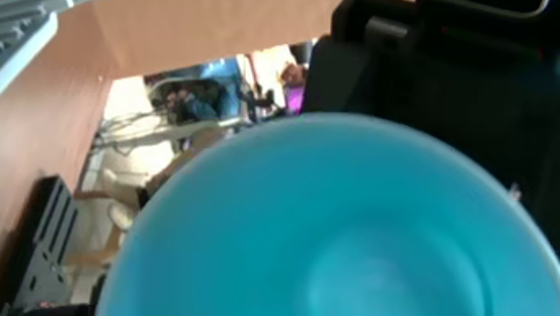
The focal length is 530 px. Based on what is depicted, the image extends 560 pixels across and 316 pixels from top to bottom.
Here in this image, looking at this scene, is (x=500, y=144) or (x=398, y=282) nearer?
(x=398, y=282)

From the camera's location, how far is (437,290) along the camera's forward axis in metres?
0.122

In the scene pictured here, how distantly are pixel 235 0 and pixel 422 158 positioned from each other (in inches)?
30.55

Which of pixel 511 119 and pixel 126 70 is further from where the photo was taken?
pixel 126 70

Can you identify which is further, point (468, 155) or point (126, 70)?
point (126, 70)

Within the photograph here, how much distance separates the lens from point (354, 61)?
168 millimetres

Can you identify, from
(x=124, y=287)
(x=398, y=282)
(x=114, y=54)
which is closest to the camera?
(x=124, y=287)

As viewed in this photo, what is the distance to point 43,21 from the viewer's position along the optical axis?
583 millimetres

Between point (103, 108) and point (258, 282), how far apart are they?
74.1 cm

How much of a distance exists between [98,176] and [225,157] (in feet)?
8.014

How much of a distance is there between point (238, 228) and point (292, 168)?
0.019m

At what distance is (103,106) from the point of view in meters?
0.810

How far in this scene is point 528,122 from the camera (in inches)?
6.08

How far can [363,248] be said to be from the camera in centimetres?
12.6

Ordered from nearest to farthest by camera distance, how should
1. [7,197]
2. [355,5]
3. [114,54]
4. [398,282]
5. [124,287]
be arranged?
1. [124,287]
2. [398,282]
3. [355,5]
4. [7,197]
5. [114,54]

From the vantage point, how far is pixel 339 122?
0.352 ft

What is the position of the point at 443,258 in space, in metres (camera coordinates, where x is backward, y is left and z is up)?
(-0.119, -0.036, -0.022)

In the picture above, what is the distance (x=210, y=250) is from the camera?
0.390 ft

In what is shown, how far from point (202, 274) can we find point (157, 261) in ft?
0.045

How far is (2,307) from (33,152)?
19.6 centimetres

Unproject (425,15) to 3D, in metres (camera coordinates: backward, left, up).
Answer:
(-0.172, -0.046, 0.045)

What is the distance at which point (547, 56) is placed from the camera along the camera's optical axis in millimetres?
159

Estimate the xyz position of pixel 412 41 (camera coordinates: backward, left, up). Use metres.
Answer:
(-0.169, -0.041, 0.036)
